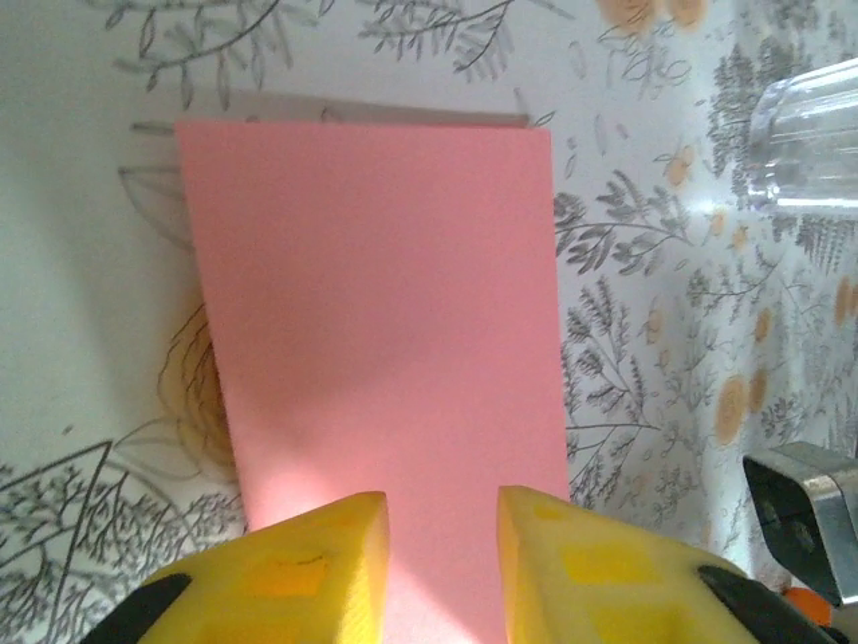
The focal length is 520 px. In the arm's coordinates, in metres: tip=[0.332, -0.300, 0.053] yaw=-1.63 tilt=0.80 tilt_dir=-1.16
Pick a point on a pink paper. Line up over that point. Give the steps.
Pink paper: pixel (377, 260)
Going straight down, the gripper lands at: (349, 465)
Offset right in the picture ≈ 0.007 m
Offset up in the picture ≈ 0.046 m
Picture right, in the arm's axes = (cos(yaw), sin(yaw)) = (cos(-1.63), sin(-1.63)) = (-0.059, -0.998)
Picture up, in the arm's axes = (-sin(yaw), cos(yaw)) = (0.998, -0.059)
Move = offset right × picture right + offset up × picture up = 0.007 × (-0.059, -0.998) + 0.046 × (0.998, -0.059) = (0.045, -0.010) m
Target = tip + move = (0.332, -0.300) + (0.045, -0.010) = (0.377, -0.310) m
Length of the move = √(0.045² + (-0.010)²) = 0.046 m
Already lined up (within 0.02 m)? 0.046 ≥ 0.02, so no
